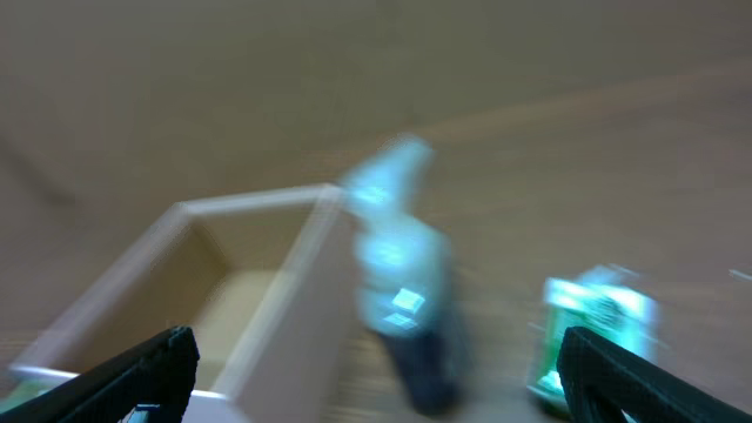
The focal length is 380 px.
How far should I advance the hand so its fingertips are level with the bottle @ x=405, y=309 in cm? 9.3 centimetres
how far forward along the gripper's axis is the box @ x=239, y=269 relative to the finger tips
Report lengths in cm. 31.0 centimetres
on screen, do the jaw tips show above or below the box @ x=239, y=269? below
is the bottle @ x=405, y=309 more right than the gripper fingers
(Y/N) Y
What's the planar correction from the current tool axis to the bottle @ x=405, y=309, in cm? right: 1.7 centimetres and down: 6.3 centimetres
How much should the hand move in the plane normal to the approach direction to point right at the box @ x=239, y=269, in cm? left: 16.1 centimetres and down: 18.1 centimetres
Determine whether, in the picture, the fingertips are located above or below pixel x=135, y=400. above
